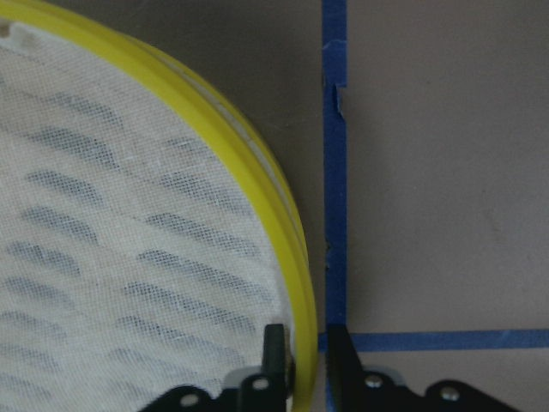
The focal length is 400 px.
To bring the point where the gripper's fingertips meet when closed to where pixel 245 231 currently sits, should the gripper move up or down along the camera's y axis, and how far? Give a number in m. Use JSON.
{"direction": "up", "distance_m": 0.048}

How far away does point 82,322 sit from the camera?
6.46 inches

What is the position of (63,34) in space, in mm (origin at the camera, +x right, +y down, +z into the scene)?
(-56, -45, 105)

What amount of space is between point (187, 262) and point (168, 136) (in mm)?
49

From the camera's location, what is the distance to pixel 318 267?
0.18m

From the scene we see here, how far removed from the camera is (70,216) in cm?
15.6

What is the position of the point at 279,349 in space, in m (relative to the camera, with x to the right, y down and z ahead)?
(0.001, 0.049, 0.136)

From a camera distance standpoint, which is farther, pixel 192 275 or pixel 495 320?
pixel 495 320

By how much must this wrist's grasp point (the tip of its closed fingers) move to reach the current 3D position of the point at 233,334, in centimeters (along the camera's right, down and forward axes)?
(-2.9, -0.5, 0.4)

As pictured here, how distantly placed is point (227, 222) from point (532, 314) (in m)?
0.15

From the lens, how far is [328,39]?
0.528 feet

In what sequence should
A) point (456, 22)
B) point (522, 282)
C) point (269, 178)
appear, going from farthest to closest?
1. point (522, 282)
2. point (456, 22)
3. point (269, 178)

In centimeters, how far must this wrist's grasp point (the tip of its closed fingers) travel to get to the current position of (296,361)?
3.5

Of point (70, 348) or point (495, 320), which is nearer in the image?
point (70, 348)

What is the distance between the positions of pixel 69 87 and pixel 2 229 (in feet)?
0.21

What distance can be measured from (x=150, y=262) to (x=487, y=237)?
0.15 m

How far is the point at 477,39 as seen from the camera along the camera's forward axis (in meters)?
0.16

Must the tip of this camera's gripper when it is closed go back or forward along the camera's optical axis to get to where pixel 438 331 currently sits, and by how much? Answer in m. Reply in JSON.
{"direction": "forward", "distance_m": 0.029}

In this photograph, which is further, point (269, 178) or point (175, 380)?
point (175, 380)

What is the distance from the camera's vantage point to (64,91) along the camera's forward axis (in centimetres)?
14.3

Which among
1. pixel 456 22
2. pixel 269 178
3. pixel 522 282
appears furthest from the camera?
pixel 522 282

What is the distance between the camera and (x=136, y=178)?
0.494 ft

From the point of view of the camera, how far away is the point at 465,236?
0.584ft

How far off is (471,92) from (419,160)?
3.4cm

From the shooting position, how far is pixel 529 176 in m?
0.17

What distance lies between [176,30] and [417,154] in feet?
0.37

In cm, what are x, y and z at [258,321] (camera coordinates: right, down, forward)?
(-0.7, 4.7, 16.1)
